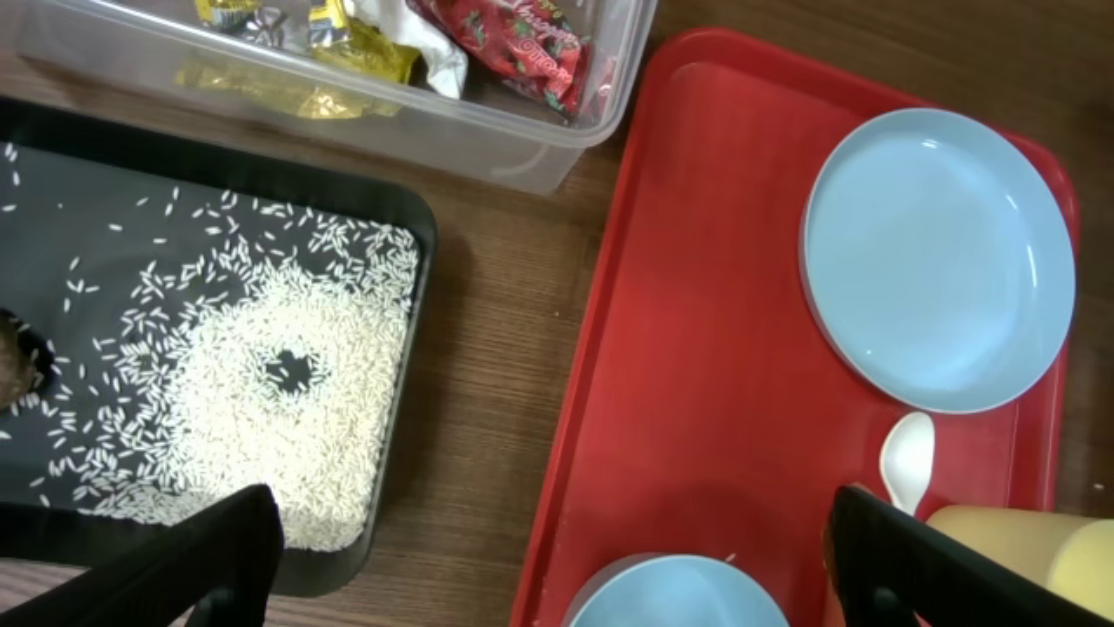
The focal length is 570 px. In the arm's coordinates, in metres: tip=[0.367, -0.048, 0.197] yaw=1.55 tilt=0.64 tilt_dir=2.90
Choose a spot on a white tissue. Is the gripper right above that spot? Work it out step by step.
White tissue: pixel (436, 49)
Going straight down, the gripper lands at: (490, 441)
Gap right in the image ≈ -0.037 m
Gap up in the image ≈ 0.199 m
Image right, in the arm's axes = (cos(yaw), sin(yaw)) = (cos(1.55), sin(1.55)) = (0.021, 1.000)
Image up, in the arm's axes = (-sin(yaw), cos(yaw)) = (-1.000, 0.021)
Move = gap right × image right + gap up × image up = -0.037 × (0.021, 1.000) + 0.199 × (-1.000, 0.021) = (-0.200, -0.033) m
New position = tip + move = (0.367, -0.048) + (-0.200, -0.033) = (0.167, -0.081) m
Length of the move = √((-0.200)² + (-0.033)²) = 0.203 m
Lined up (within 0.02 m)? 0.203 ≥ 0.02, so no
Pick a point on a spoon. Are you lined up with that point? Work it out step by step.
Spoon: pixel (911, 441)
Going straight down, the gripper lands at: (490, 441)
Gap right in the image ≈ 0.241 m
Gap up in the image ≈ 0.002 m
Image right, in the arm's axes = (cos(yaw), sin(yaw)) = (cos(1.55), sin(1.55)) = (0.021, 1.000)
Image up, in the arm's axes = (-sin(yaw), cos(yaw)) = (-1.000, 0.021)
Move = gap right × image right + gap up × image up = 0.241 × (0.021, 1.000) + 0.002 × (-1.000, 0.021) = (0.003, 0.241) m
New position = tip + move = (0.367, -0.048) + (0.003, 0.241) = (0.370, 0.193) m
Length of the move = √(0.003² + 0.241²) = 0.241 m
Lined up (within 0.02 m)? 0.241 ≥ 0.02, so no
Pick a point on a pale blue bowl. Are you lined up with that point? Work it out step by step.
Pale blue bowl: pixel (655, 591)
Going straight down, the gripper lands at: (490, 441)
Gap right in the image ≈ 0.088 m
Gap up in the image ≈ -0.075 m
Image right, in the arm's axes = (cos(yaw), sin(yaw)) = (cos(1.55), sin(1.55)) = (0.021, 1.000)
Image up, in the arm's axes = (-sin(yaw), cos(yaw)) = (-1.000, 0.021)
Move = gap right × image right + gap up × image up = 0.088 × (0.021, 1.000) + (-0.075) × (-1.000, 0.021) = (0.077, 0.086) m
New position = tip + move = (0.367, -0.048) + (0.077, 0.086) = (0.444, 0.038) m
Length of the move = √(0.077² + 0.086²) = 0.115 m
Lined up (within 0.02 m)? 0.115 ≥ 0.02, so no
